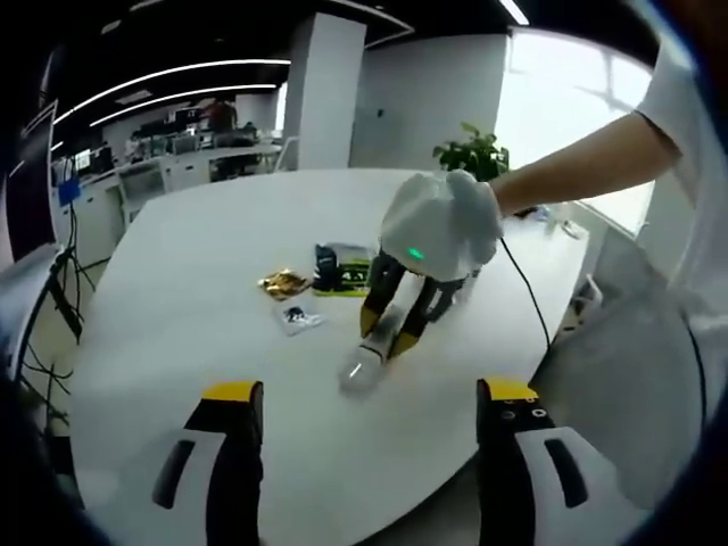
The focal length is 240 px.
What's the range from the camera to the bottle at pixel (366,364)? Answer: 0.244 meters
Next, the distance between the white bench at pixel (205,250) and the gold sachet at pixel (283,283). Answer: 0.217 meters
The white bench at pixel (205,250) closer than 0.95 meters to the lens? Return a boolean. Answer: true
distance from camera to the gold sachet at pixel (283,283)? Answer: 0.357 meters
